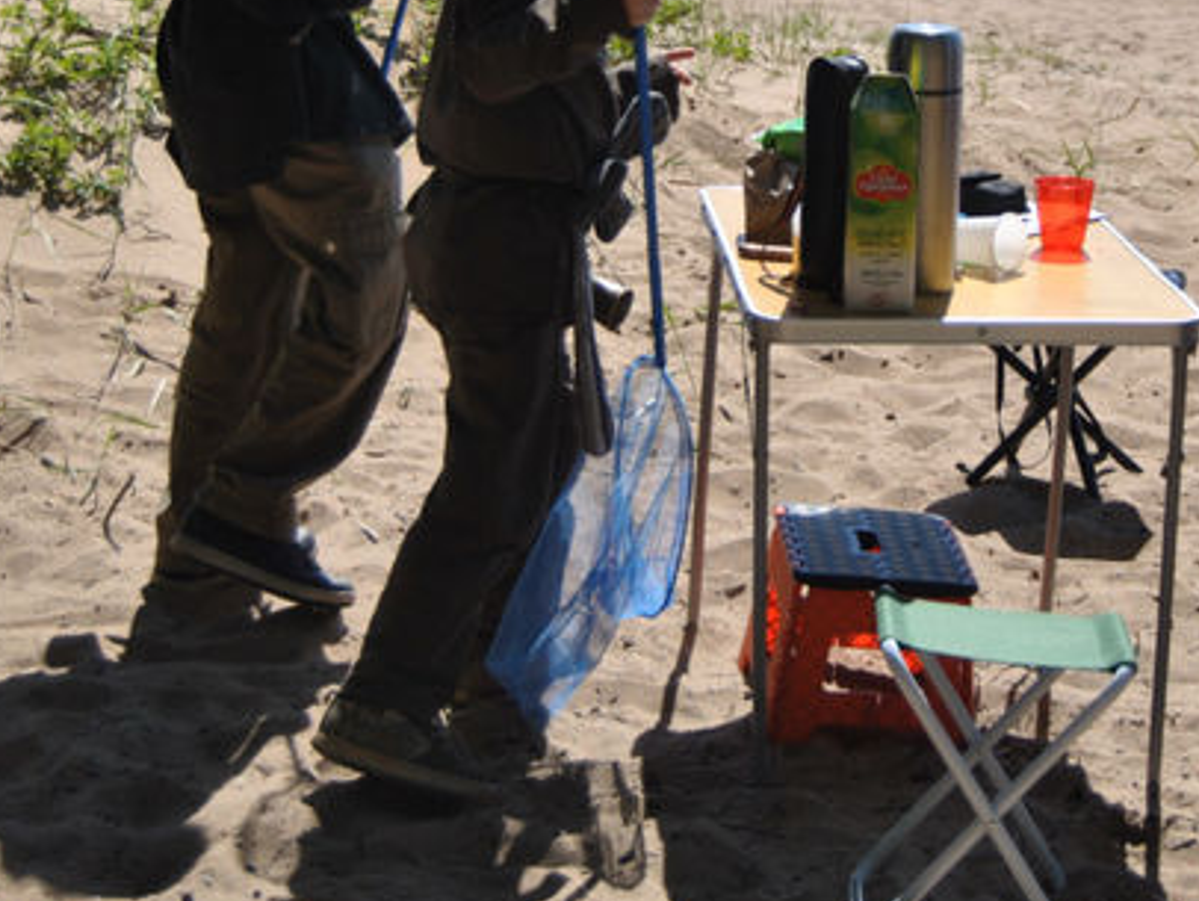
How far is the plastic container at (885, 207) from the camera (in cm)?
315.2
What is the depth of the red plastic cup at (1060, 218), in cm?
364.8
